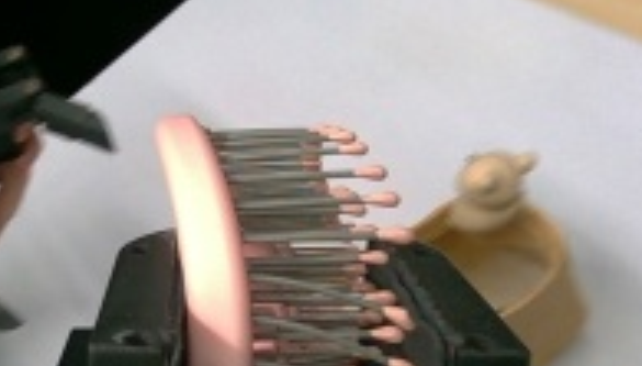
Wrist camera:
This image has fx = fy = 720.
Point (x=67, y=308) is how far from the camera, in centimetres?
~47.8 centimetres
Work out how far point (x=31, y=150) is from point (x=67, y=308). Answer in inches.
~6.1 inches
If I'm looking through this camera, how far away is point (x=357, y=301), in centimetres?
~9.3 centimetres
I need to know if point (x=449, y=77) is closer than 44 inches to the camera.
yes
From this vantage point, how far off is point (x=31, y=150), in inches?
~14.5 inches
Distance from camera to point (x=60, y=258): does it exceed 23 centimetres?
yes
